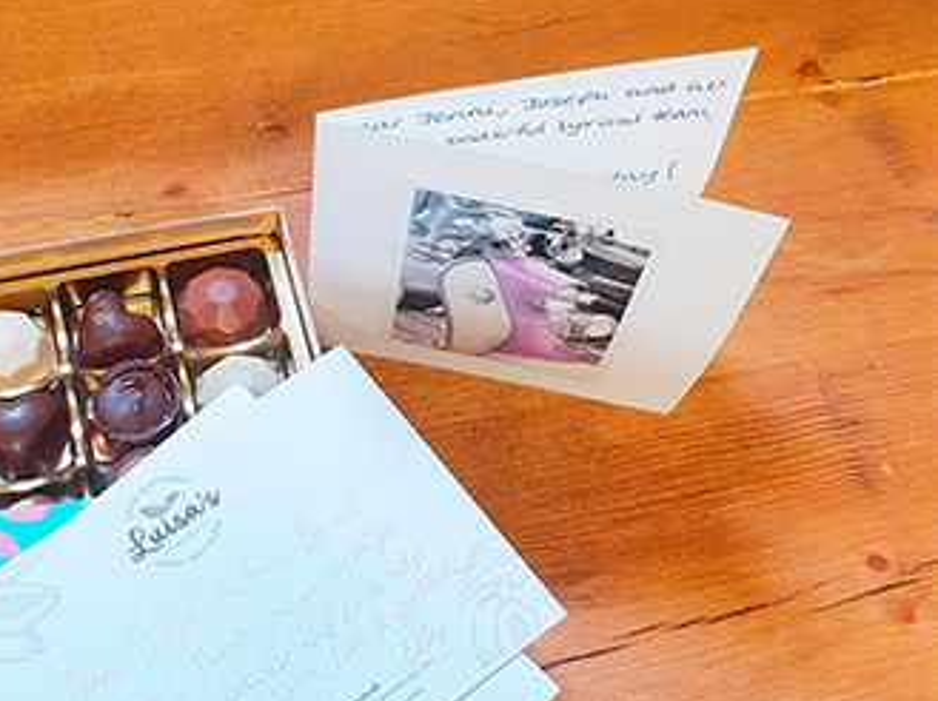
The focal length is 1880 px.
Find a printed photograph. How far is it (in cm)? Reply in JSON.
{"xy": [511, 280], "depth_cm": 56.1}
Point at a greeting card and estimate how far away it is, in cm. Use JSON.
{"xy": [540, 229], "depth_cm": 54.1}
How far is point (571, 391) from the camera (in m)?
0.605
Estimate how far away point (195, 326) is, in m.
0.577
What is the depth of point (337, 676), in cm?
52.7
